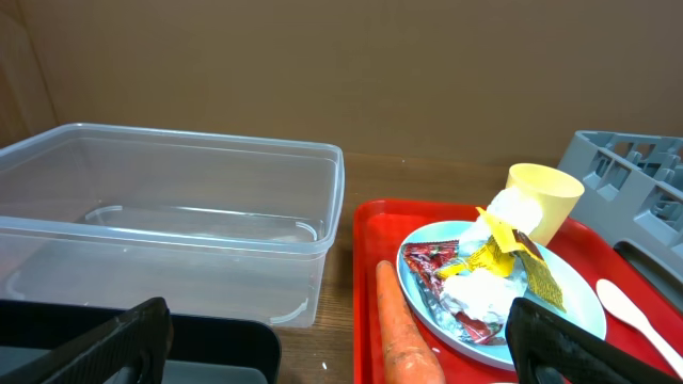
Left or right: which way does the plate at (584, 314) travel to reach the red tray at (387, 219) in this shot?
=> left
Is the red tray at (387, 219) located up or down from the plate at (584, 314), as seen in the picture?
=> up
Does 20cm of forward motion overshoot the red tray at (387, 219), in terms of where the gripper's fingertips end up? Answer yes or no.
=> No.
